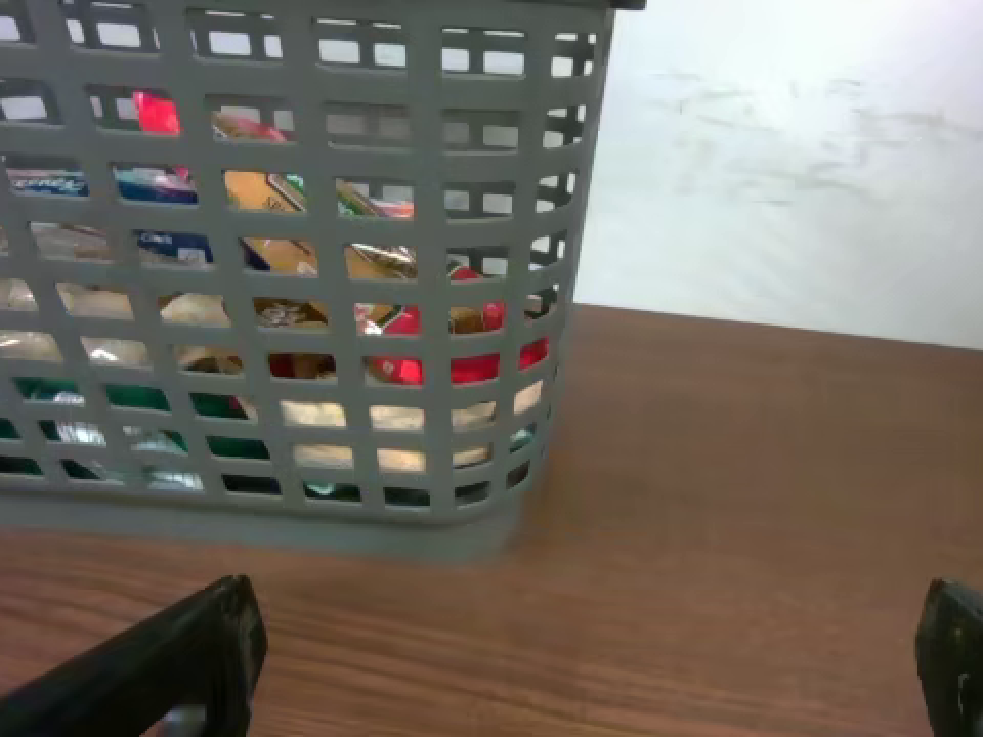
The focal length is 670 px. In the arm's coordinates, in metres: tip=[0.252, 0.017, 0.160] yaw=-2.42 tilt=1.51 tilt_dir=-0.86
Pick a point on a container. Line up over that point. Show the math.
Container: pixel (250, 502)
Spot straight below the gripper: below the image
Offset right in the image ≈ -0.148 m
Offset up in the image ≈ 0.170 m
Image right, in the arm's axes = (cos(yaw), sin(yaw)) = (cos(-2.42), sin(-2.42)) = (-0.751, -0.661)
Image up, in the arm's axes = (-sin(yaw), cos(yaw)) = (0.661, -0.751)
Move = offset right * image right + offset up * image up = -0.148 * (-0.751, -0.661) + 0.170 * (0.661, -0.751) = (0.224, -0.030) m
Target = tip + move = (0.252, 0.017) + (0.224, -0.030) = (0.476, -0.013) m
Distance to move = sqrt(0.224^2 + (-0.030)^2) = 0.226 m
Lined up already (within 0.02 m)? 0.226 >= 0.02, so no
